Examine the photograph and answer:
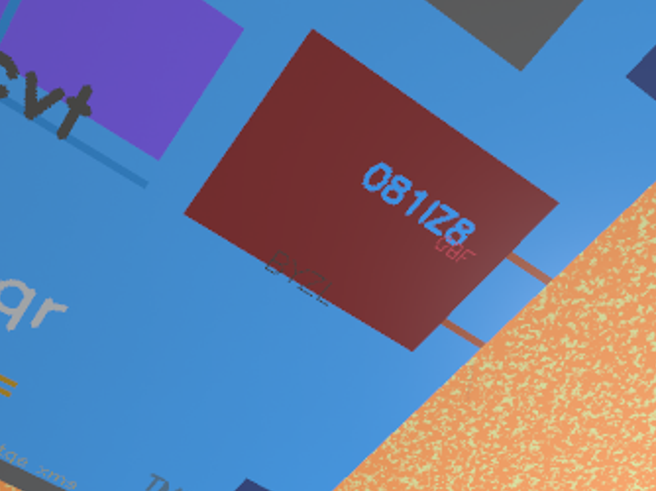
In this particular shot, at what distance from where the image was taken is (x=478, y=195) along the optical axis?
0.532 feet

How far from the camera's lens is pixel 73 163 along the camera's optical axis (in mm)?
153

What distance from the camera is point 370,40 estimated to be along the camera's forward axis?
147 millimetres

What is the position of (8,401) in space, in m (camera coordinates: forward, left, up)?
(0.178, 0.074, -0.036)

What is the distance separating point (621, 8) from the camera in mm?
148

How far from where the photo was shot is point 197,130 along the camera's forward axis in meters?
0.152

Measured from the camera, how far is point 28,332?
0.170m

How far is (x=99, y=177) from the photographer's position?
154 mm

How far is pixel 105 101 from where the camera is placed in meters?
0.148

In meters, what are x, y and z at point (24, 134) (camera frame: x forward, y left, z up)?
(0.149, 0.057, 0.021)

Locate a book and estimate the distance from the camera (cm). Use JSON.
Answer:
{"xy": [272, 167], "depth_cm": 15.6}
